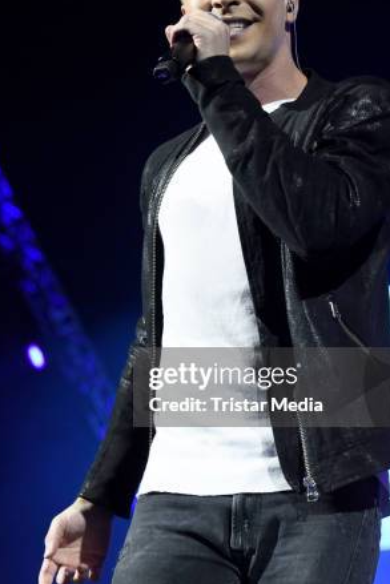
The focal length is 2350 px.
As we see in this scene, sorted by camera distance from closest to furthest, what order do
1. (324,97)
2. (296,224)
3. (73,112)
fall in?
(296,224), (324,97), (73,112)

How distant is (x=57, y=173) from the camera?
1046cm

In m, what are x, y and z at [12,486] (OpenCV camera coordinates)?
(-0.82, 0.87, 10.60)

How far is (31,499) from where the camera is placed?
34.8 feet

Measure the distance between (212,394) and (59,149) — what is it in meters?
7.36

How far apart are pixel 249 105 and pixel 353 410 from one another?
42 cm

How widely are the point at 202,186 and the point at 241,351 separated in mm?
341

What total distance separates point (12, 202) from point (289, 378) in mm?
7283

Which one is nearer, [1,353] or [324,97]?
[324,97]

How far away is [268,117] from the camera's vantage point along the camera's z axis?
307 centimetres

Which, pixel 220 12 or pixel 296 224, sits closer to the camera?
pixel 296 224

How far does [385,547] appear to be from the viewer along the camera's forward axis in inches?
316

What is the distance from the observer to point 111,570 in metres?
10.4

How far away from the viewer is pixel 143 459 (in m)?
3.74

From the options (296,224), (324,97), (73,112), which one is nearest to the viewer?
(296,224)

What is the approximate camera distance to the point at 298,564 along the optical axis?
2.92m

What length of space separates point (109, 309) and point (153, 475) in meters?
7.44

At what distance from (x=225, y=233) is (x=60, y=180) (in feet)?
23.6

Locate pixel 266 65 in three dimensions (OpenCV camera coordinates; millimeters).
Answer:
(113, -356, 3696)

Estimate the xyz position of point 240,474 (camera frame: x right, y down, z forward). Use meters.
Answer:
(0.06, 0.24, 3.06)

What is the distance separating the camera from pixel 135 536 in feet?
10.7

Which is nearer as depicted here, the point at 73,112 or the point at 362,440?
the point at 362,440

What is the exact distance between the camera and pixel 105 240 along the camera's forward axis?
10529 mm
